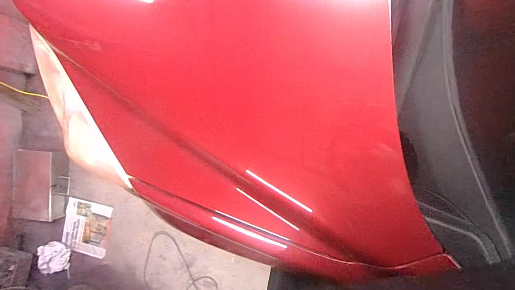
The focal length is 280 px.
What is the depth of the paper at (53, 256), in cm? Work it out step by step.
Opposite edges: (36, 254), (71, 254)
Actual size ≈ 19.0 cm
Size in pixels = 71 − 36 = 35 px
Depth = focal length × actual size ÷ size in pixels = 280 × 19.0 ÷ 35 = 152.0 cm
